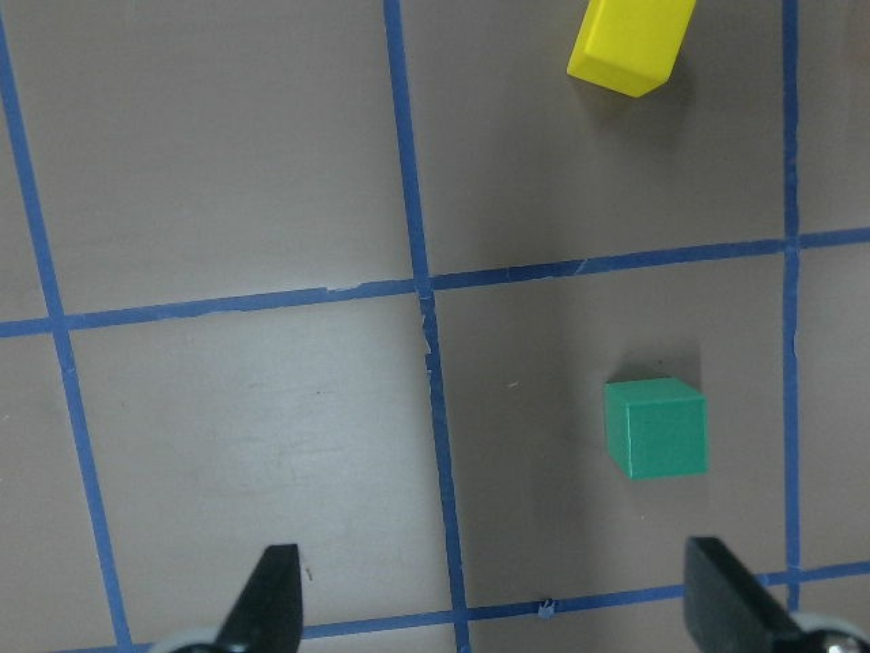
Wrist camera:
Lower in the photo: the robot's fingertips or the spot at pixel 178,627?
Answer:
The spot at pixel 178,627
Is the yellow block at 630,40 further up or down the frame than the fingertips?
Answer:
Up
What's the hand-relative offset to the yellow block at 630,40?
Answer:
Right 90 mm, up 193 mm, forward 206 mm
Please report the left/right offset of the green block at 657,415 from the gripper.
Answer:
Right 117 mm
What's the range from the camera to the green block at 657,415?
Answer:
378 mm
